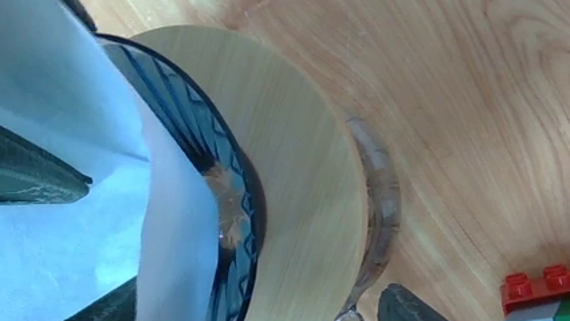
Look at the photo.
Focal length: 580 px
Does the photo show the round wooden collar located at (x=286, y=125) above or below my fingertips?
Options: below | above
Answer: above
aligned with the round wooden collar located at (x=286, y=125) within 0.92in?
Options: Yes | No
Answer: Yes
